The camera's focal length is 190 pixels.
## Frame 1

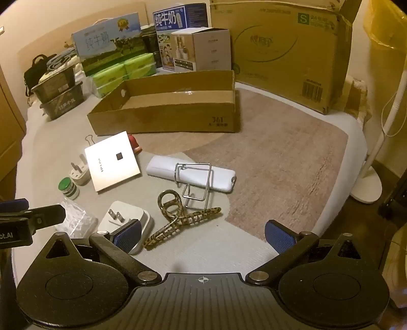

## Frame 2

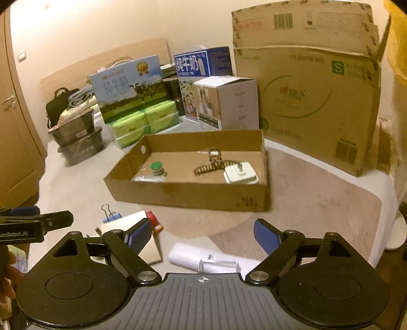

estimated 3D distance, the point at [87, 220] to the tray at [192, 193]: 26.1 centimeters
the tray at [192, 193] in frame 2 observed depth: 33.2 centimeters
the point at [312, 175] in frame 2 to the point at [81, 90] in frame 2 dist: 145.2 centimeters
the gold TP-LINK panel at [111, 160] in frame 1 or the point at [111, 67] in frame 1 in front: the gold TP-LINK panel at [111, 160] in frame 1
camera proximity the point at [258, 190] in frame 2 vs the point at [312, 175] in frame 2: the point at [258, 190] in frame 2
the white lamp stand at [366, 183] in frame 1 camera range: 79.0 centimeters
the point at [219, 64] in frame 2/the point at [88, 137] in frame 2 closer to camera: the point at [219, 64] in frame 2
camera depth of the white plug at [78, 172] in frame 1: 30.9 centimeters
